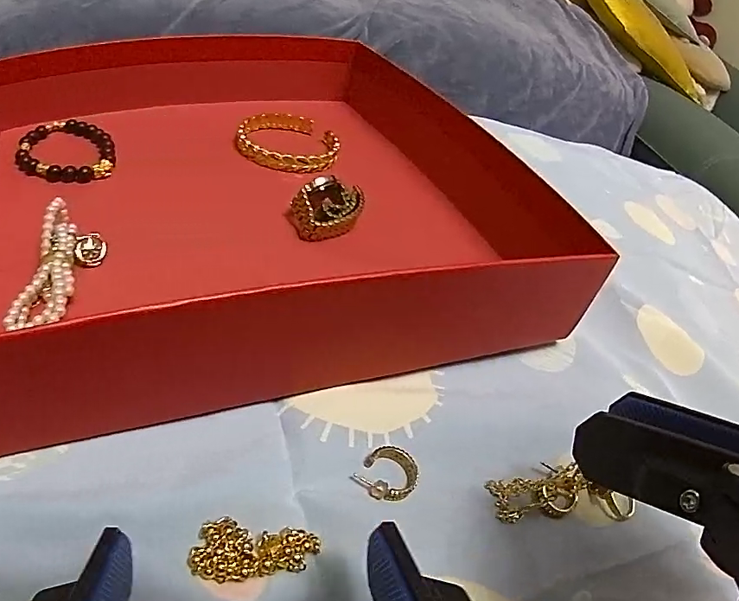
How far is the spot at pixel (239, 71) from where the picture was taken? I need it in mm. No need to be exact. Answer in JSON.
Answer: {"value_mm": 322}
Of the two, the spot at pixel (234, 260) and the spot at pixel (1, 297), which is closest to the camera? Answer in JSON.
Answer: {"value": "spot at pixel (1, 297)"}
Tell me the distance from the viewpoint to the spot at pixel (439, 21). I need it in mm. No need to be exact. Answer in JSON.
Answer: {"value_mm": 844}
